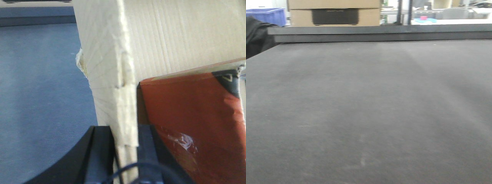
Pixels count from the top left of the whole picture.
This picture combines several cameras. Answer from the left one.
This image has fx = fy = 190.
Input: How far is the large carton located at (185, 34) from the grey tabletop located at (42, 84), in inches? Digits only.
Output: 17.7
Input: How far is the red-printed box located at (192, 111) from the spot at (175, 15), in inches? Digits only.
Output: 7.2
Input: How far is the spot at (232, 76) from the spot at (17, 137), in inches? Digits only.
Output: 20.1
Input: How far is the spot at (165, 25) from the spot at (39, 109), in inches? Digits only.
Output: 16.4
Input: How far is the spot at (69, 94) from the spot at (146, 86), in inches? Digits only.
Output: 15.3
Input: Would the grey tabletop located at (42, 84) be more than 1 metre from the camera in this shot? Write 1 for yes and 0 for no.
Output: 0
